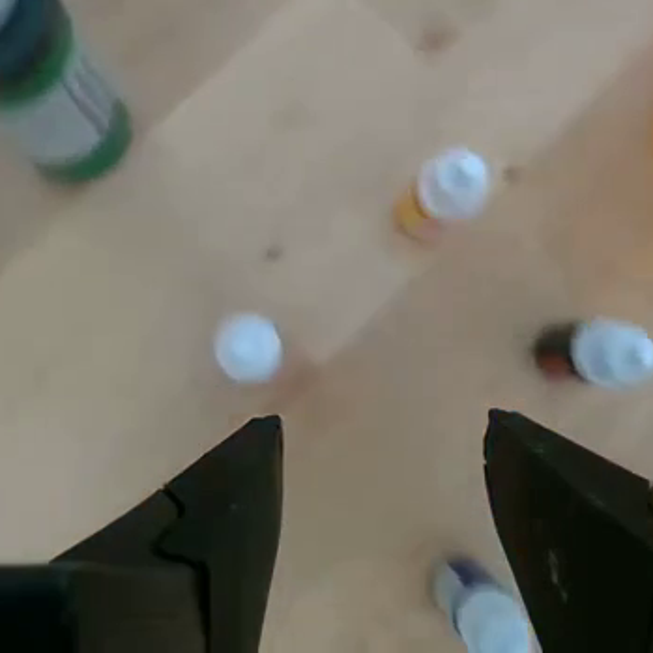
Input: Determine the axial distance between the fingertips and the white cap at column 247, row 347. (Unit: cm)
Output: 7.2 cm
Input: If the jaws kept going straight ahead, would they pass within 1.9 cm of the white cap at column 247, row 347? (yes/no)
Output: no
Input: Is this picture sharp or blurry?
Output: It's rather blurry, with soft edges on the objects.
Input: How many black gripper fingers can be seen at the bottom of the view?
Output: There are two black gripper fingers.
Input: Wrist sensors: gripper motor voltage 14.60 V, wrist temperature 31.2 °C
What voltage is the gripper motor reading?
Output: 14.60 V
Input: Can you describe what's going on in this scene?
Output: A black two-fingered gripper is pointed at a light wooden surface from above. Several small containers with white tops are spread out across it, and a larger green and white container stands in the upper left corner.
